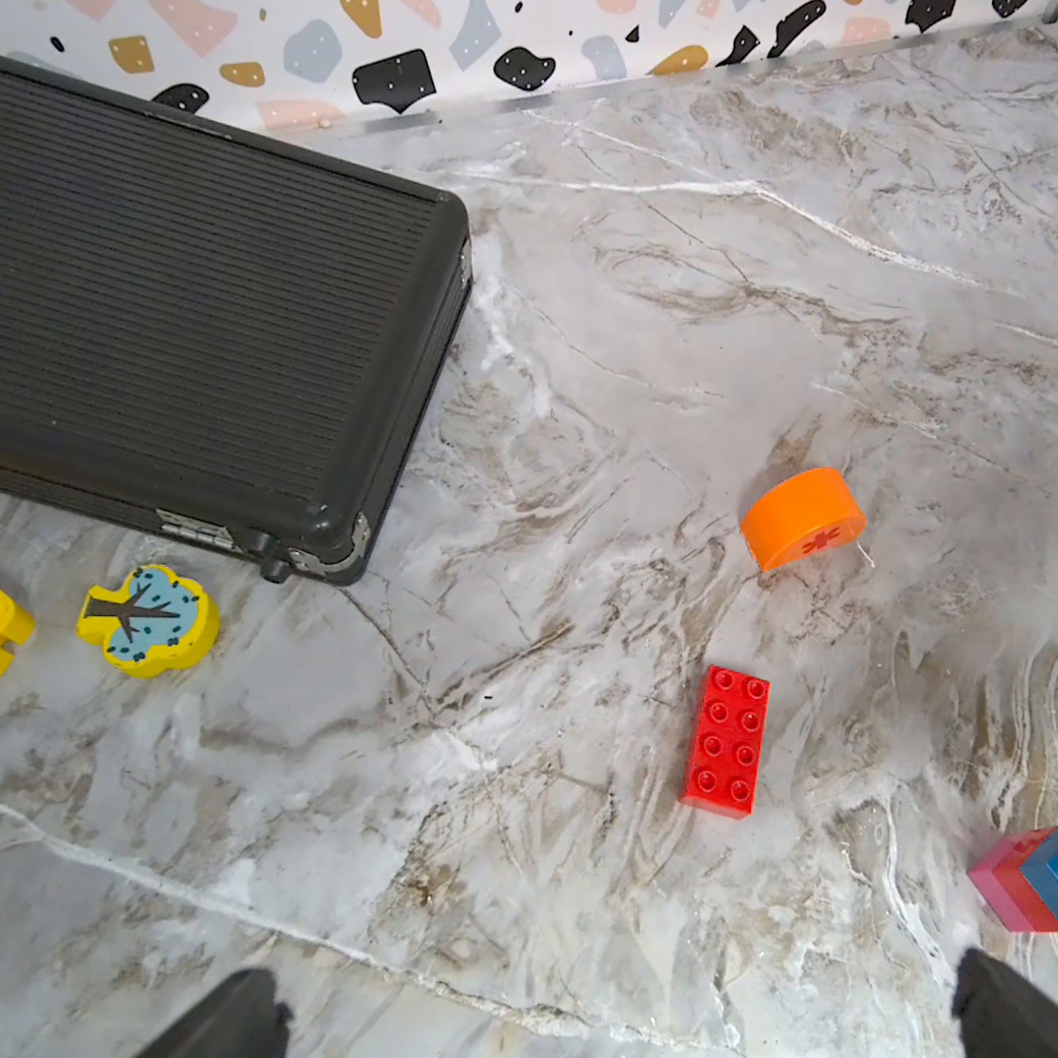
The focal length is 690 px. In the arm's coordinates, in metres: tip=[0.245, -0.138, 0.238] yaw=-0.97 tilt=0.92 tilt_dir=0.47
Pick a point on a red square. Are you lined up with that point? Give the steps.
Red square: at (723, 774)
Going straight down, the gripper lands at: (537, 967)
Gap right in the image ~ 0.084 m
Gap up in the image ~ 0.076 m
Image right, in the arm's axes = (cos(yaw), sin(yaw)) = (cos(-0.97), sin(-0.97)) = (0.565, -0.825)
Image up, in the arm's axes = (-sin(yaw), cos(yaw)) = (0.825, 0.565)
Move = gap right * image right + gap up * image up = 0.084 * (0.565, -0.825) + 0.076 * (0.825, 0.565) = (0.110, -0.026) m
Target = tip + move = (0.245, -0.138) + (0.110, -0.026) = (0.355, -0.164) m
Distance to move = sqrt(0.110**2 + (-0.026)**2) = 0.113 m
Lined up (within 0.02 m)? 0.113 >= 0.02, so no
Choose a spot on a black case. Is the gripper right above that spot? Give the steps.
Black case: at (85, 300)
Going straight down, the gripper lands at: (537, 967)
Gap right in the image ~ -0.226 m
Gap up in the image ~ 0.266 m
Image right, in the arm's axes = (cos(yaw), sin(yaw)) = (cos(-0.97), sin(-0.97)) = (0.565, -0.825)
Image up, in the arm's axes = (-sin(yaw), cos(yaw)) = (0.825, 0.565)
Move = gap right * image right + gap up * image up = -0.226 * (0.565, -0.825) + 0.266 * (0.825, 0.565) = (0.092, 0.337) m
Target = tip + move = (0.245, -0.138) + (0.092, 0.337) = (0.337, 0.199) m
Distance to move = sqrt(0.092**2 + 0.337**2) = 0.349 m
Lined up (within 0.02 m)? 0.349 >= 0.02, so no
